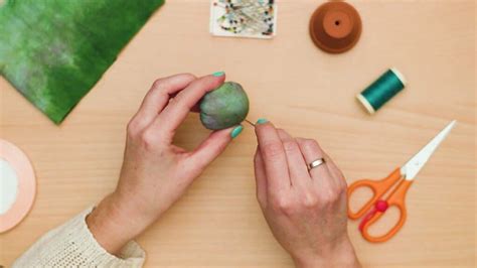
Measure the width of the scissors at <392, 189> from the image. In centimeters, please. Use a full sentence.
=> From the image, the width of the scissors at <392, 189> is estimated at 6.2 centimeters.
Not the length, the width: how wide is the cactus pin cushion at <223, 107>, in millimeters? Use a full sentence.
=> Side to side, the width of the cactus pin cushion at <223, 107> is about 55 millimeters.
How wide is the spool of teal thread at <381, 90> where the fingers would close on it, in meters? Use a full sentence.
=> The width across the spool of teal thread at <381, 90> works out to 0.026 meters.
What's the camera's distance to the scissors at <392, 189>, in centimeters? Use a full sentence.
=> The depth of the scissors at <392, 189> is 95.6 centimeters.
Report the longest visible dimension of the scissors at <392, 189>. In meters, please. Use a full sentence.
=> The estimated length of the scissors at <392, 189> is 0.164 meters.
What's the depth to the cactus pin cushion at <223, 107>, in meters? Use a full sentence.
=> From where the picture was taken, the cactus pin cushion at <223, 107> is about 0.878 meters away.
